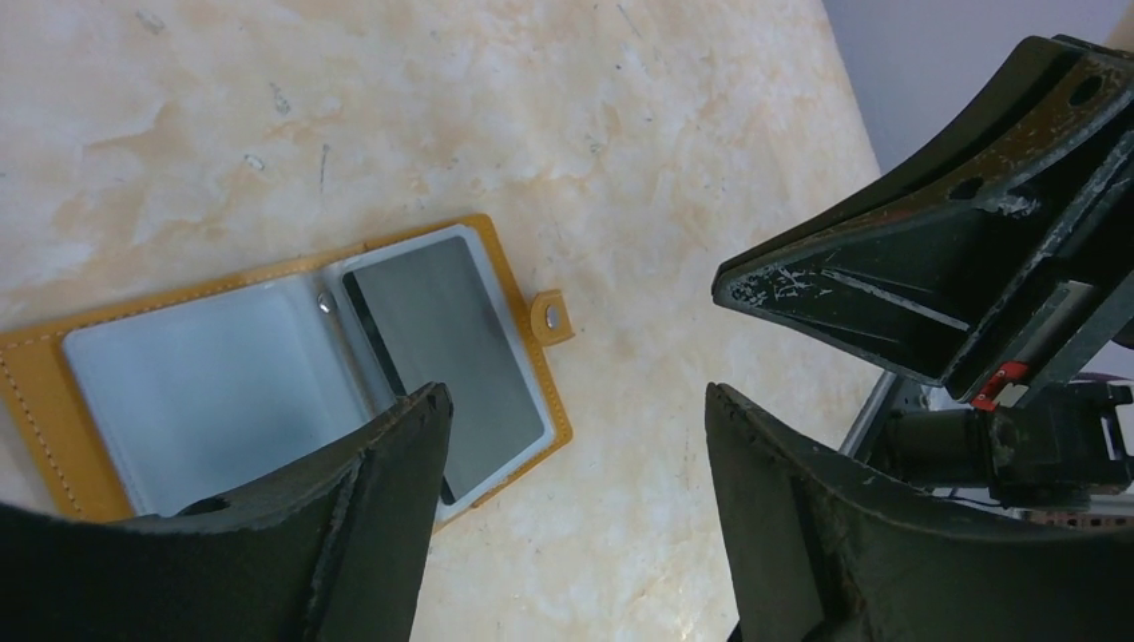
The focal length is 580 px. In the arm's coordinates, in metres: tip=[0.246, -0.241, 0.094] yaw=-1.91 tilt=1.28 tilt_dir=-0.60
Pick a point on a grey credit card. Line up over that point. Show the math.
Grey credit card: at (419, 294)
Spot straight below the gripper: (428, 428)
Offset right in the picture ≈ -0.014 m
Offset up in the picture ≈ 0.044 m
Picture right, in the arm's axes = (cos(yaw), sin(yaw)) = (cos(-1.91), sin(-1.91)) = (-0.333, -0.943)
Picture up, in the arm's axes = (-sin(yaw), cos(yaw)) = (0.943, -0.333)
Move = offset right × picture right + offset up × picture up = -0.014 × (-0.333, -0.943) + 0.044 × (0.943, -0.333) = (0.046, -0.001) m
Goal = tip + move = (0.246, -0.241) + (0.046, -0.001) = (0.292, -0.242) m
Distance to move = √(0.046² + (-0.001)²) = 0.046 m
Lined up before moving (within 0.02 m)? 0.046 ≥ 0.02, so no
